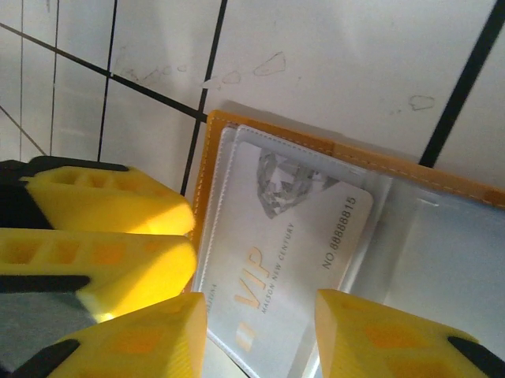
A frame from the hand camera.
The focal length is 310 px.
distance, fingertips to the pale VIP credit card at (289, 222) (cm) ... 3.0
